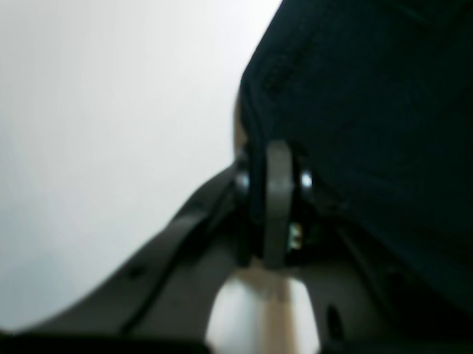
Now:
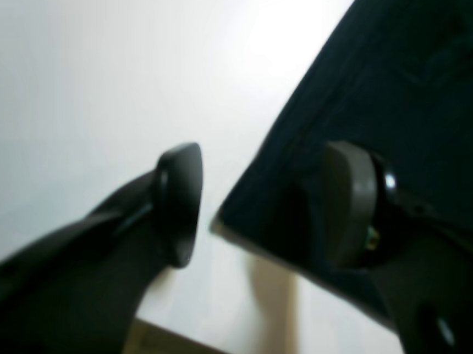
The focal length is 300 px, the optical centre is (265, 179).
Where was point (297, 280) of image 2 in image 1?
[290, 285]
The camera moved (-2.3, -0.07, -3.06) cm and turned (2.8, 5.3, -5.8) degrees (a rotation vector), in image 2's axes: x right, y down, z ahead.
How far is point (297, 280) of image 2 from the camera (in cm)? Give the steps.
Match in image 1: (290, 285)
Lens distortion: small
With the camera's turn undone = (290, 285) rotated by (-2.8, -5.3, 5.8) degrees = (251, 302)
Disparity in x = 251 - 297 = -46 px
Pixels from centre = 251 - 265 = -14 px
Depth = (focal length × move right - pixels from centre × move ahead) / disparity = (300 × (-2.3) - (-14) × (-3.06)) / (-46) = (-690 - 42.84) / (-46) = -732.84 / (-46) = 15.9 cm
